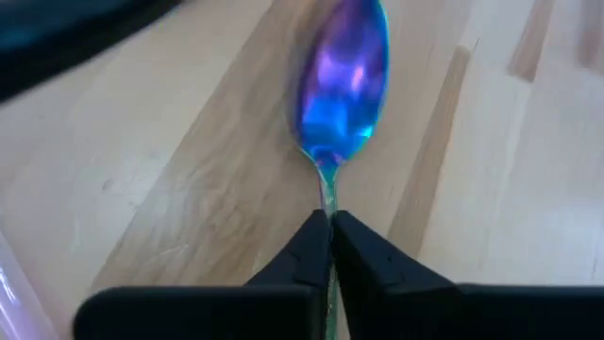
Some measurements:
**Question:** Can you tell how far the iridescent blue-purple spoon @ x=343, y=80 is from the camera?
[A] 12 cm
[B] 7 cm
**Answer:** A

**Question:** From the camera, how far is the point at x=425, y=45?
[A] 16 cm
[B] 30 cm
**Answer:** A

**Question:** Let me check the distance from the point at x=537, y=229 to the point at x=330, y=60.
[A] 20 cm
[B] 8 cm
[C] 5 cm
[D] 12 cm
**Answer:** D

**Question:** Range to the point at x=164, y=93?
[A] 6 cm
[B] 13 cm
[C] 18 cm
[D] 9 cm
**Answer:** B

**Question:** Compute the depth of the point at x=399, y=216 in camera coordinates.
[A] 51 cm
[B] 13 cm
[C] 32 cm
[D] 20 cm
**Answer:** B

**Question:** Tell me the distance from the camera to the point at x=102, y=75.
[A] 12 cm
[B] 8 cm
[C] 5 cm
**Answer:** A

